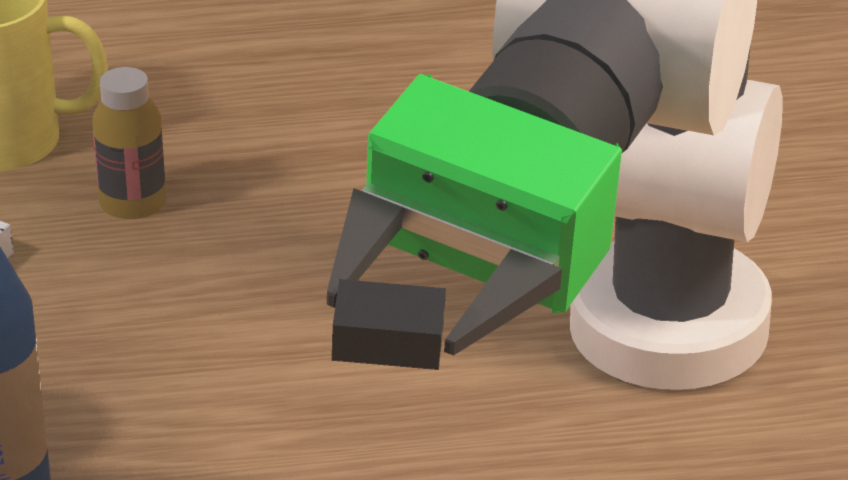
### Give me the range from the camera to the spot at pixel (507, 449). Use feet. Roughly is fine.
5 feet.

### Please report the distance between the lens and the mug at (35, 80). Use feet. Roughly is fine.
6 feet.

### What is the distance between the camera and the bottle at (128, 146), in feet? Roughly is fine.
6 feet.

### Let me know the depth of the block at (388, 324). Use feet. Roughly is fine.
4 feet.

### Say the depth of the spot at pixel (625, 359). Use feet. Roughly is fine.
6 feet.

